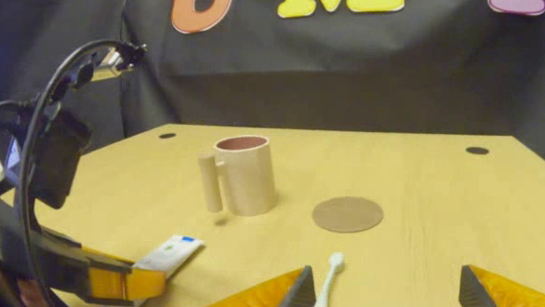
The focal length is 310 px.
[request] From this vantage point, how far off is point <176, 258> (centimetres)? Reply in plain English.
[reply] Point <176, 258> appears at a camera distance of 28.3 cm.
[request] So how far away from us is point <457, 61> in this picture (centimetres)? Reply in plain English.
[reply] The camera is separated from point <457, 61> by 57.6 cm.
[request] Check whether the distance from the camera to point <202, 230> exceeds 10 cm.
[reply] Yes
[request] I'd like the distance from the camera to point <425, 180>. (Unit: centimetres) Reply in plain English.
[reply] The camera depth at point <425, 180> is 41.2 cm.
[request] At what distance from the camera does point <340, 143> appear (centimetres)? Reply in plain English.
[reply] From where the picture was taken, point <340, 143> is about 65.5 cm away.
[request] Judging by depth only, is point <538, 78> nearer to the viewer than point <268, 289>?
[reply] No
